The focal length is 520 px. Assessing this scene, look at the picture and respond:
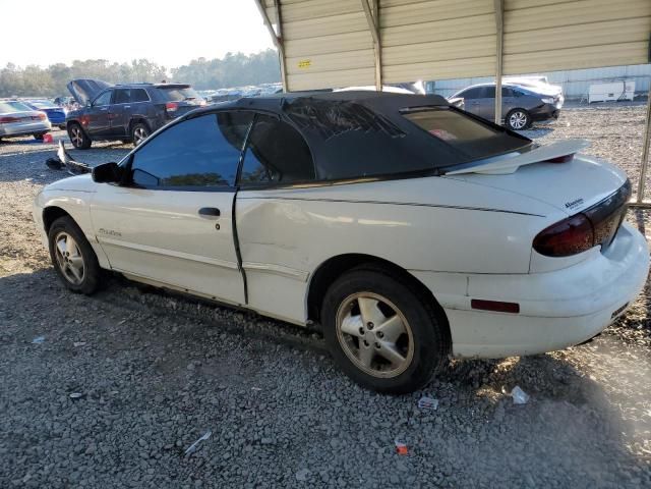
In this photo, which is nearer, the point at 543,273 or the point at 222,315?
the point at 543,273

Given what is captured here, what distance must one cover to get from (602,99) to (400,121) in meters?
26.3

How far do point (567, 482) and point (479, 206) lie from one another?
122 cm

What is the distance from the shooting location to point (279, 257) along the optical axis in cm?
295

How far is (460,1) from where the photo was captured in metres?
6.25

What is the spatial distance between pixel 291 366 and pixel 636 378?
195 centimetres

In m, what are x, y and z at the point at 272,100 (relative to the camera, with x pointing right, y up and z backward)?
(-0.33, 0.89, -3.20)

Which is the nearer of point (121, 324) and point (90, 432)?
point (90, 432)

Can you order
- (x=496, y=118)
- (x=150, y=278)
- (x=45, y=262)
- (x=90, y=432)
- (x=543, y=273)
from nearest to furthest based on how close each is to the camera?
(x=543, y=273)
(x=90, y=432)
(x=150, y=278)
(x=45, y=262)
(x=496, y=118)

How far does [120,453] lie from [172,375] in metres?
0.71

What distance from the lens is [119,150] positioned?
15.1 meters

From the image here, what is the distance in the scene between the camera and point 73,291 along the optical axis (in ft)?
14.9

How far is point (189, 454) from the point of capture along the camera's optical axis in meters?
2.49

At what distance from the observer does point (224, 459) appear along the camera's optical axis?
8.03 feet

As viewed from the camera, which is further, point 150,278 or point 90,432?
point 150,278

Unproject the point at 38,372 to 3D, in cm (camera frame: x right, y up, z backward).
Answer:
(-183, -81, -329)

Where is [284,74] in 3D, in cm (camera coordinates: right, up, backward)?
(-62, 254, -778)

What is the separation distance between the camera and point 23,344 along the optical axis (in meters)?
3.69

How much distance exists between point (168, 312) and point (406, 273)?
226 centimetres

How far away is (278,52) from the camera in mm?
7586

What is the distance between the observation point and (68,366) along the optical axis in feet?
11.0

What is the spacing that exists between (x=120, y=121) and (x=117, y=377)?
499 inches

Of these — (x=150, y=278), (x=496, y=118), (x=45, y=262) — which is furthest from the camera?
(x=496, y=118)
